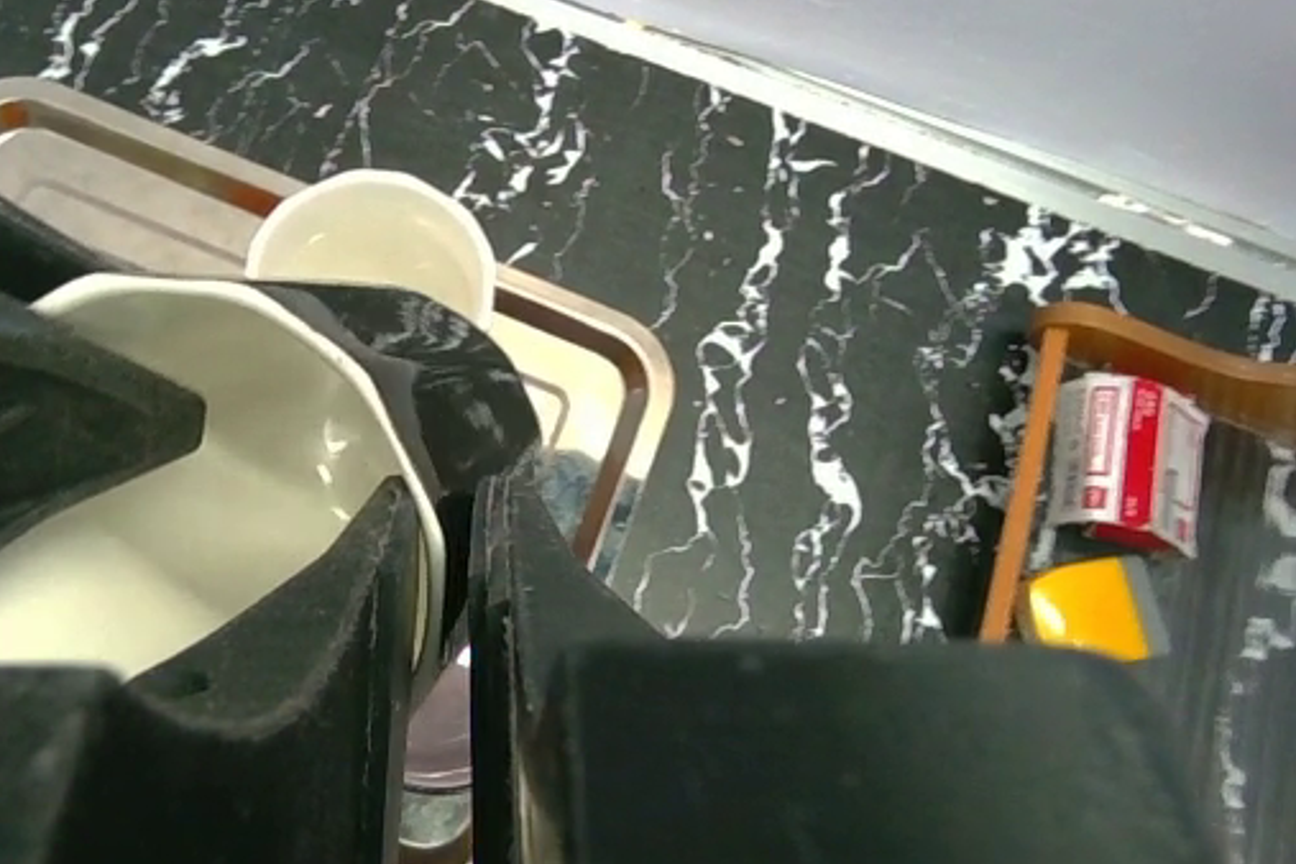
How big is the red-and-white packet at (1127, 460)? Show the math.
Actual span ≈ 7.3 cm
Edge pixels: (1119, 544), (1135, 378)
Span in pixels = √((1135 - 1119)² + (544 - 378)²) = 167 px
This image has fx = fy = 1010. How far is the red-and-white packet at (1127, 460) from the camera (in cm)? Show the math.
Distance from the camera = focal length · actual span / span in pixels = 1010 · 7.3 / 167 = 44.1 cm
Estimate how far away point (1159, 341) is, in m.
0.442
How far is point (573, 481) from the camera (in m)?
0.439
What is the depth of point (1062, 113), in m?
0.504
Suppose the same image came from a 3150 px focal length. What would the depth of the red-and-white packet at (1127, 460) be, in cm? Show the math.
Distance from the camera = focal length · actual span / span in pixels = 3150 · 7.3 / 167 = 137.7 cm
